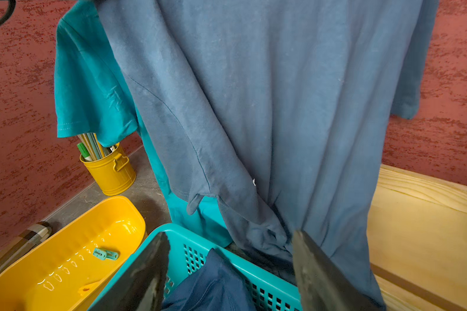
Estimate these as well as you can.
- fingers-to-teal basket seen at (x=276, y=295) vertical offset, tool frame: 7in down.
- gripper tip distance to the slate blue t-shirt seen at (x=270, y=55): 7in.
- tool tip to the teal basket along axis: 3in.
- the teal basket lateral offset from the fingertips: 2in to the right.
